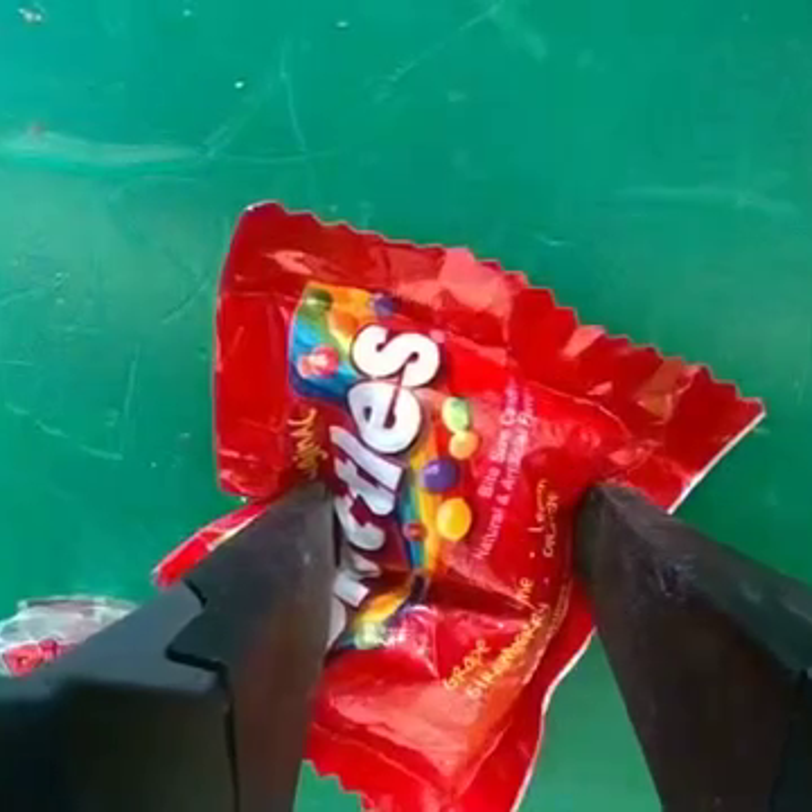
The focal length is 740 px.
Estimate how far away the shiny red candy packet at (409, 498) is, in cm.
9.4
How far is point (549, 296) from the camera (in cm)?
8.7
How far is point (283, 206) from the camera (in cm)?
9.6
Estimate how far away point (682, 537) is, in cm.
8.4
